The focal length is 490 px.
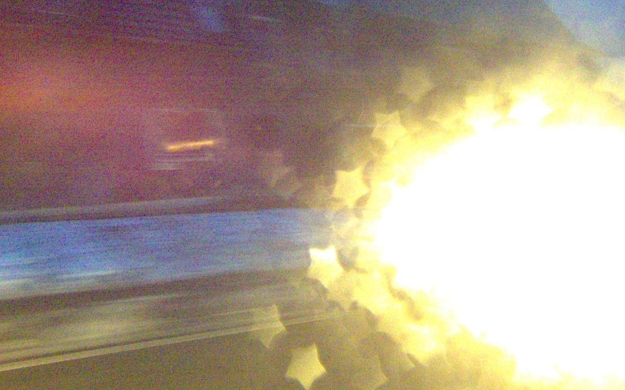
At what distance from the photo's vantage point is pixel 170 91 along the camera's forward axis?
12165 mm

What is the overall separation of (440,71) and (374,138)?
4.02m

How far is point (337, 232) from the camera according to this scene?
958 centimetres

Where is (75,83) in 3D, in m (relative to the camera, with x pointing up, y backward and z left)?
(2.43, -10.93, 5.36)

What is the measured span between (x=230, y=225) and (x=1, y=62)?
231 inches

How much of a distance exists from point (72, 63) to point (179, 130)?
9.28ft

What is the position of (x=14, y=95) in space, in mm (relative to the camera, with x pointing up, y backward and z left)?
(2030, -10293, 6337)

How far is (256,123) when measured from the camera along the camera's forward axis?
13.8 meters

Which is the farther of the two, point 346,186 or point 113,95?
point 346,186

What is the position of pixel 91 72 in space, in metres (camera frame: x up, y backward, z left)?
(2.71, -11.11, 5.09)

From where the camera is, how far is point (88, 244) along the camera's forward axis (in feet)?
26.3

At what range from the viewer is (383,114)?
1618 cm

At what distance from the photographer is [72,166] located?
11074 millimetres

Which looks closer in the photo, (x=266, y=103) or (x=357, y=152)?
(x=266, y=103)

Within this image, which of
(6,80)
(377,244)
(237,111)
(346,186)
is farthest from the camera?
(346,186)

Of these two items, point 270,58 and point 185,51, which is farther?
point 270,58

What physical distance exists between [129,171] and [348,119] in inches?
270

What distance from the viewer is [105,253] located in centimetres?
727

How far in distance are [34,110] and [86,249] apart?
15.3 ft

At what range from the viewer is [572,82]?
74.5 ft

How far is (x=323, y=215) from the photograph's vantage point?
11549 millimetres

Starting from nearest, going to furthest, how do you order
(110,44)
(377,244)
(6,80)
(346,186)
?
1. (377,244)
2. (6,80)
3. (110,44)
4. (346,186)

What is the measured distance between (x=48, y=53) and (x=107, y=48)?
123 cm
